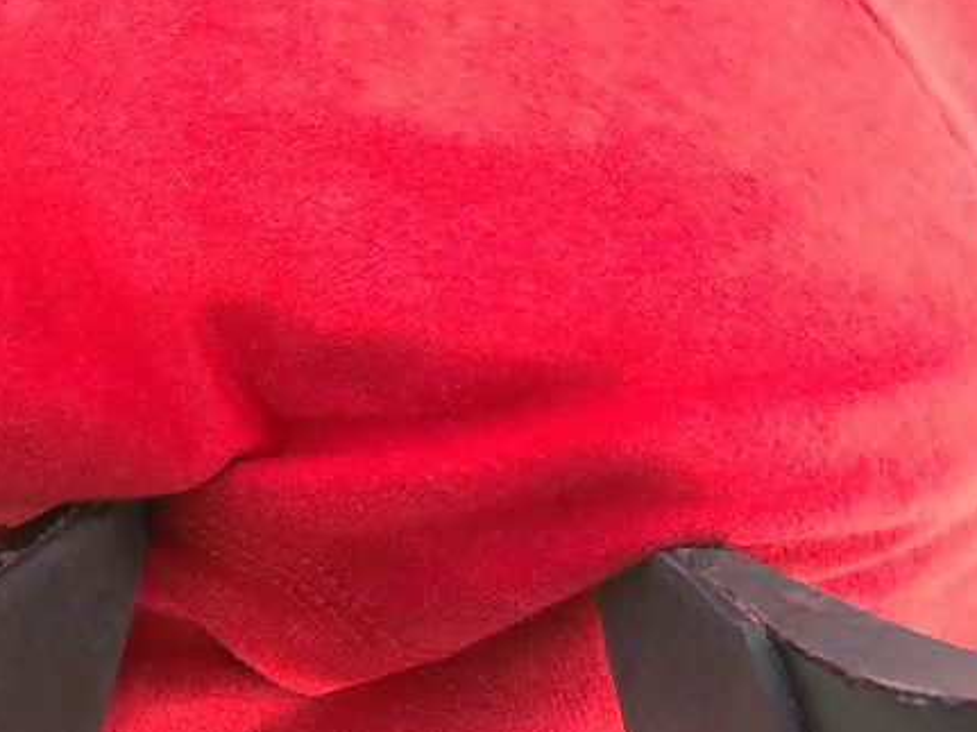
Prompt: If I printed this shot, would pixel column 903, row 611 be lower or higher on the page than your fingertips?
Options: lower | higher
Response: lower

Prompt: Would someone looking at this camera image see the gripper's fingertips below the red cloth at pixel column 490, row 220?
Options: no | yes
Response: yes

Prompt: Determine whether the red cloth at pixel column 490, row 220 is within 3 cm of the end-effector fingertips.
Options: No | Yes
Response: No

